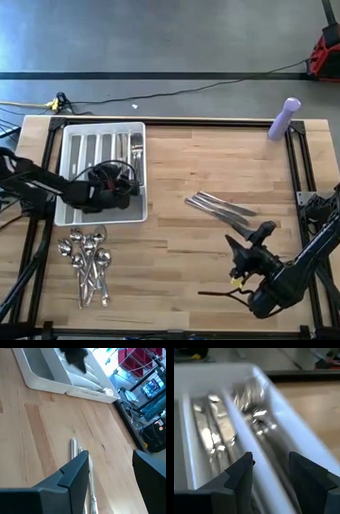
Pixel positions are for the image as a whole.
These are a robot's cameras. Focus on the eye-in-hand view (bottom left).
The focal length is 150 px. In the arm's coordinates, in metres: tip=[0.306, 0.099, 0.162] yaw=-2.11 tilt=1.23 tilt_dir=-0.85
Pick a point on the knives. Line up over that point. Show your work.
Knives: pixel (73, 447)
Spot straight below the gripper: (21, 510)
Gap right in the image ≈ 0.071 m
Gap up in the image ≈ 0.150 m
Image right, in the arm's axes = (cos(yaw), sin(yaw)) = (cos(-2.11), sin(-2.11)) = (-0.513, -0.858)
Image up, in the arm's axes = (-sin(yaw), cos(yaw)) = (0.858, -0.513)
Move = gap right * image right + gap up * image up = 0.071 * (-0.513, -0.858) + 0.150 * (0.858, -0.513) = (0.092, -0.138) m
New position = tip + move = (0.306, 0.099) + (0.092, -0.138) = (0.398, -0.039) m
Distance to move = sqrt(0.092^2 + (-0.138)^2) = 0.166 m
Lined up already (within 0.02 m)? 0.166 >= 0.02, so no
